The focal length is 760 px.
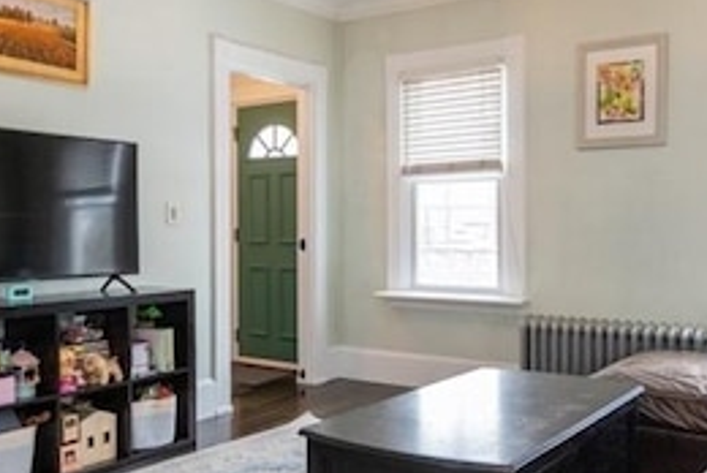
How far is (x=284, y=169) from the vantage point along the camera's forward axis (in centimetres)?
600

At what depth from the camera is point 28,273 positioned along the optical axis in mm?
3386

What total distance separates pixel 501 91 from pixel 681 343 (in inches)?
73.2

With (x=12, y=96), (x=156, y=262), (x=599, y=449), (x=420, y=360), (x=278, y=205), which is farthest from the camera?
(x=278, y=205)

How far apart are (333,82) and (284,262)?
149 centimetres

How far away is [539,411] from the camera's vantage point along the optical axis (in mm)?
2352

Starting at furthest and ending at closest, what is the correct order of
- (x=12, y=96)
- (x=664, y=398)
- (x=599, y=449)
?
1. (x=12, y=96)
2. (x=664, y=398)
3. (x=599, y=449)

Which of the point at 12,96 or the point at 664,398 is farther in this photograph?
the point at 12,96

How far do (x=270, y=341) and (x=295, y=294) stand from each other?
491 mm

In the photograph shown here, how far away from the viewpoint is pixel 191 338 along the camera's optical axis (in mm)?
3845

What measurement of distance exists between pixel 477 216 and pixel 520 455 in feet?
10.1

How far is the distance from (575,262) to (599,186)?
0.47 meters

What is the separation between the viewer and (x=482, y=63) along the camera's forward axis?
15.6ft

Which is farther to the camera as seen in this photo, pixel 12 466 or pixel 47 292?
pixel 47 292

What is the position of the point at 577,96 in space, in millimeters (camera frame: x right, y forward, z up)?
(1340, 4398, 834)

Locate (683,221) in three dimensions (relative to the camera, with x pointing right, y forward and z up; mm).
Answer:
(1819, 4053, 85)

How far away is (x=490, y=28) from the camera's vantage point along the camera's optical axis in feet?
15.5

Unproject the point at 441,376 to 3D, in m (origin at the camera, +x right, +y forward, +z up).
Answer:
(0.59, 4.96, -0.91)

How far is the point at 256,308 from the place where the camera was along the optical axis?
244 inches

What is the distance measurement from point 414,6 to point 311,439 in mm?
3604

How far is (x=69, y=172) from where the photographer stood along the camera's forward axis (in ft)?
11.6

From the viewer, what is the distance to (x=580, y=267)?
14.5 ft
